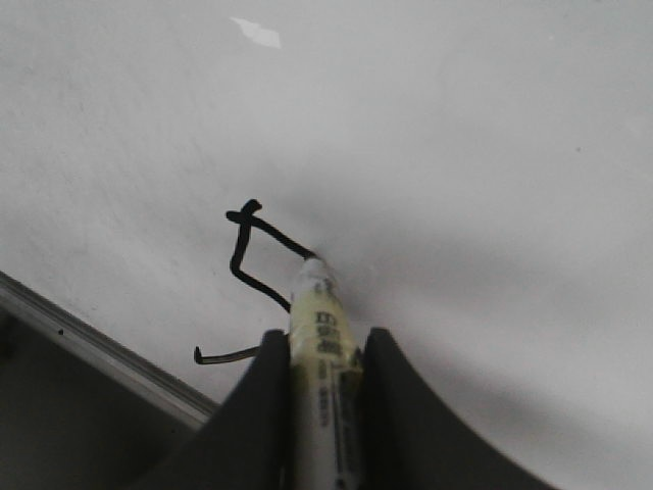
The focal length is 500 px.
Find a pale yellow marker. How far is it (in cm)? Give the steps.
Position in the image: (324, 354)
Edges: (291, 373), (361, 373)
Apparent size = 361 - 291 = 70 px
Real size ~ 1.3 cm
Distance = focal length * real size / apparent size = 500 * 1.3 / 70 = 9.3 cm
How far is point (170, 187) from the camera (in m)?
0.200
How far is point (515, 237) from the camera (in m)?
0.153
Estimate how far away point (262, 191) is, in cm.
18.4
